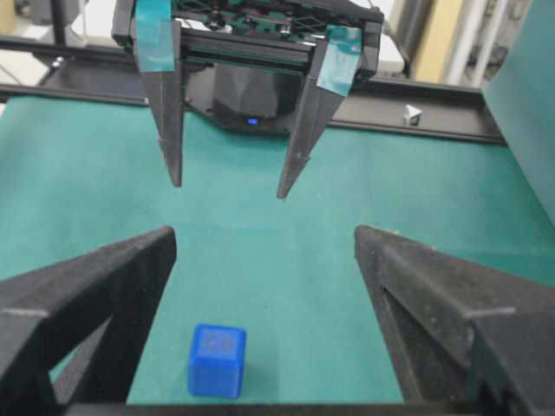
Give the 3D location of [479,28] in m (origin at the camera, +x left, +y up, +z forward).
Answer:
(-0.600, 0.543, 1.623)

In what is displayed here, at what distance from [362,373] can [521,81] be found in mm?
441

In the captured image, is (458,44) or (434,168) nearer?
(434,168)

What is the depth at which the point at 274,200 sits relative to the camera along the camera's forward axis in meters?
0.581

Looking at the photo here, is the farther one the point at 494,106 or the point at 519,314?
the point at 494,106

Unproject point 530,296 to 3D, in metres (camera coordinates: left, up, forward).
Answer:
(-0.043, -0.013, 0.094)

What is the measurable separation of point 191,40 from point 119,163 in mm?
366

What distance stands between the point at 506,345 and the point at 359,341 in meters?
0.374

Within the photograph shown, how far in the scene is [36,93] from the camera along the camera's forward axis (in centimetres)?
70.0

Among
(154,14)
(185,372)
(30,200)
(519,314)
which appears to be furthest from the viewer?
(30,200)

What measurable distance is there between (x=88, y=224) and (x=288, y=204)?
0.643 feet

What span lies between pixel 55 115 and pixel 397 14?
119.5 cm

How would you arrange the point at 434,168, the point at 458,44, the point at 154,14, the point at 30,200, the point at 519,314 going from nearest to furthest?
the point at 519,314 < the point at 154,14 < the point at 30,200 < the point at 434,168 < the point at 458,44

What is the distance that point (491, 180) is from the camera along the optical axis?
659 millimetres

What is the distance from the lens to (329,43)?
0.263 meters

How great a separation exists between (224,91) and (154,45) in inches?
16.71

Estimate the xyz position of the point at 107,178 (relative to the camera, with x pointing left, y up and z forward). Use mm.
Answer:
(170, 39, 582)

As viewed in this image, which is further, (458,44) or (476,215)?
(458,44)

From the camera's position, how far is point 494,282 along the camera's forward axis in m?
0.102

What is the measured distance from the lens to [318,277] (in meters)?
0.497

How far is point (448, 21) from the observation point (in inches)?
61.58

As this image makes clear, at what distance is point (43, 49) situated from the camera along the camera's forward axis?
764 millimetres

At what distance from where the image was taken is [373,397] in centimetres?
40.3
